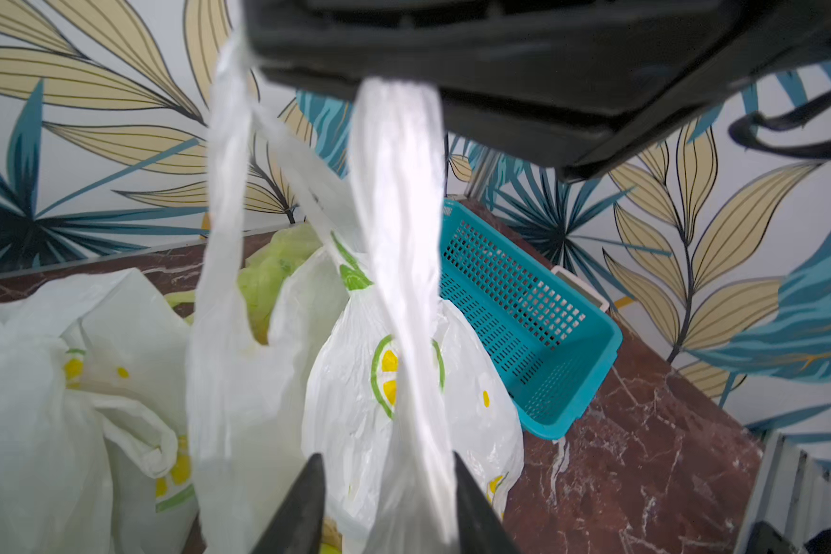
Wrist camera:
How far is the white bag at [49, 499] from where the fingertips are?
Looks like 25.0 centimetres.

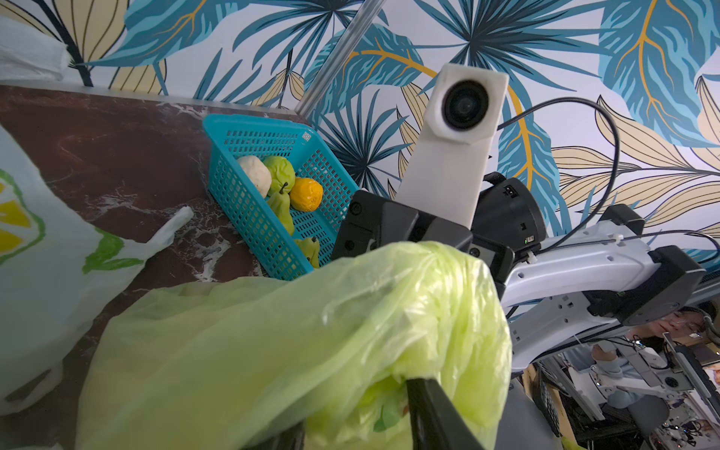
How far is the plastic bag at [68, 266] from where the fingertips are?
Looks like 22.2 centimetres.

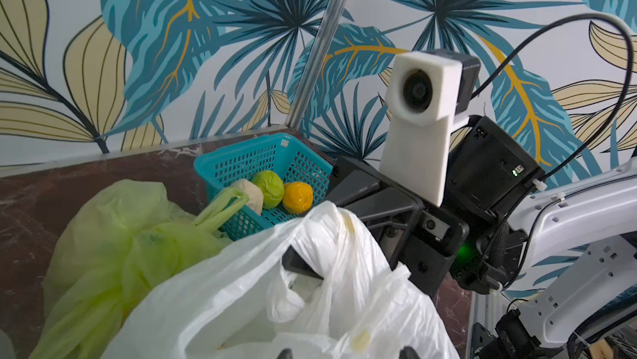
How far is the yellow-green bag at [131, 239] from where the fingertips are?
Looks like 25.8 centimetres.

